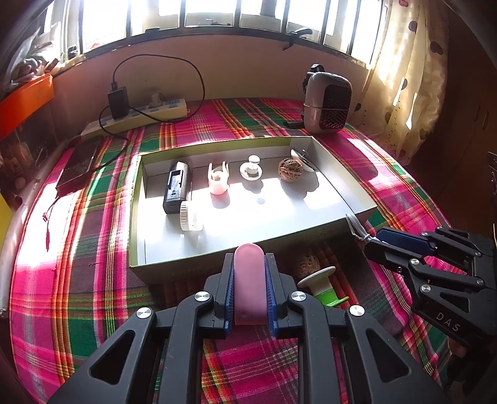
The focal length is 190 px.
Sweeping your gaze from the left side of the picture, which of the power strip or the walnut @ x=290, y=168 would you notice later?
The walnut
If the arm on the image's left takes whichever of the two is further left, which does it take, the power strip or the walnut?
The power strip
